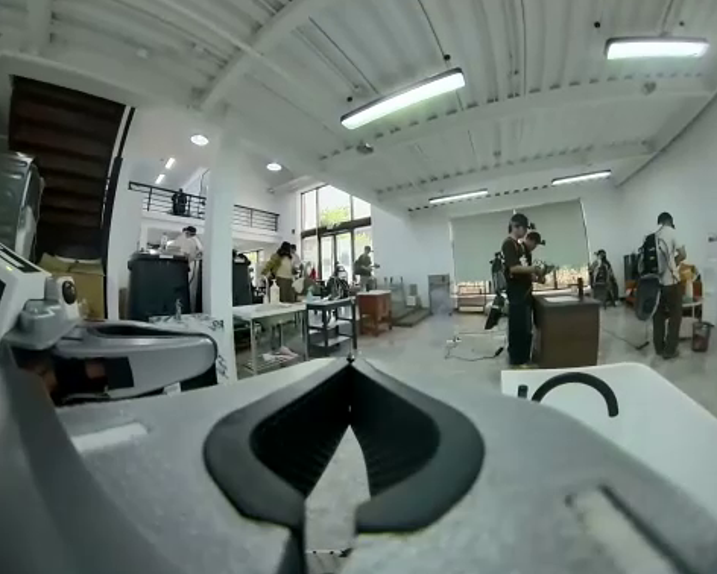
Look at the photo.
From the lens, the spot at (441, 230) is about 15.2 feet away.
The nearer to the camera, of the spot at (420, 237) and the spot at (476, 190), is the spot at (476, 190).
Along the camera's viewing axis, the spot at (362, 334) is 13.8 feet out.
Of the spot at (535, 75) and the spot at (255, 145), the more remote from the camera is the spot at (255, 145).
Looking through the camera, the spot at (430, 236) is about 15.5 feet away.
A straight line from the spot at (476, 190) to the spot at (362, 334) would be 11.4 feet long.
